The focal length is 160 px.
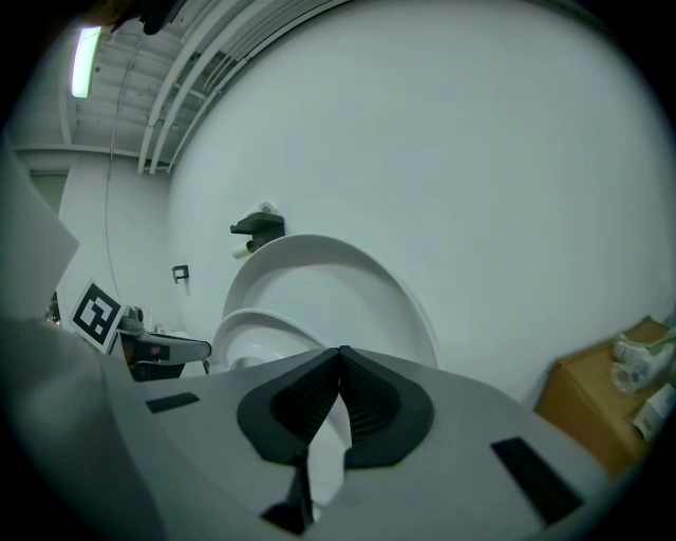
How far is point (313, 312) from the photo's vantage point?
20.3 centimetres

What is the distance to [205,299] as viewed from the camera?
2.714ft

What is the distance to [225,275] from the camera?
0.667m

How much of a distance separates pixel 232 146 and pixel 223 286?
0.715m

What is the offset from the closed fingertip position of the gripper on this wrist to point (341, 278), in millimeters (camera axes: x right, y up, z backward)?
(11, 43, -81)

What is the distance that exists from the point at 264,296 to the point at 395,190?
335mm

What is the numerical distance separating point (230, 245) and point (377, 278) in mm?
700

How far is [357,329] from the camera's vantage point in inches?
6.86

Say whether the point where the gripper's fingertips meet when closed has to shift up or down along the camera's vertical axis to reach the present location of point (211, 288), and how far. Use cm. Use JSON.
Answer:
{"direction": "down", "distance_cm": 5.3}

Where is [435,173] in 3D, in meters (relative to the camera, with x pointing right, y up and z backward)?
(0.204, 0.202, -0.274)

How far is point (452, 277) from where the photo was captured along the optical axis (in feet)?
0.928

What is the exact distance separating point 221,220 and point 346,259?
0.781 m

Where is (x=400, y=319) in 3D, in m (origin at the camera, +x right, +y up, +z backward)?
(0.063, -0.049, -0.150)

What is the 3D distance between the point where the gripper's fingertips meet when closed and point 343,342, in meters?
0.083

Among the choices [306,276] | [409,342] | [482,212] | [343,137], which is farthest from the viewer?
[343,137]

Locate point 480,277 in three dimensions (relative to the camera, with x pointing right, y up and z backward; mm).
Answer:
(282, -14, -257)

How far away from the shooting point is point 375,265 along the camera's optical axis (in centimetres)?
15.1

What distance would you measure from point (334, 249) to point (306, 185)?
1.099 feet

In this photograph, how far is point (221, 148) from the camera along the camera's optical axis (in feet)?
2.170

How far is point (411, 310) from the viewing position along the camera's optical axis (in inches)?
5.55

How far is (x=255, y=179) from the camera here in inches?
20.52

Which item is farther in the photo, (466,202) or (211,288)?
(211,288)

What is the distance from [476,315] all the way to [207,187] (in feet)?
4.294

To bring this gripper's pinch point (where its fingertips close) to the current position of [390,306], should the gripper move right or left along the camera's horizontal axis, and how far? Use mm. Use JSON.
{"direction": "right", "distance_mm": 61}

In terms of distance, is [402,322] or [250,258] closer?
[402,322]

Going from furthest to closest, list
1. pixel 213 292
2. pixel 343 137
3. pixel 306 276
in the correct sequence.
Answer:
pixel 213 292 > pixel 343 137 > pixel 306 276

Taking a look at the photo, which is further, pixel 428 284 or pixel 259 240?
pixel 259 240
